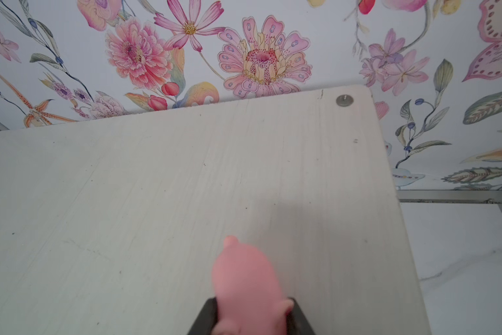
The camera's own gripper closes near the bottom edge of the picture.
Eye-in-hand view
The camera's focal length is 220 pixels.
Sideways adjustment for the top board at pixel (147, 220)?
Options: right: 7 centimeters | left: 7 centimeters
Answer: left: 7 centimeters
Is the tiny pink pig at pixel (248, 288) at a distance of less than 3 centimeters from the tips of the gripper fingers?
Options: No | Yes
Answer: Yes
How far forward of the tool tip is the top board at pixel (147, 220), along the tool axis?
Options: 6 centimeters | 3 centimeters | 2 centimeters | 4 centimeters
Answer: 6 centimeters
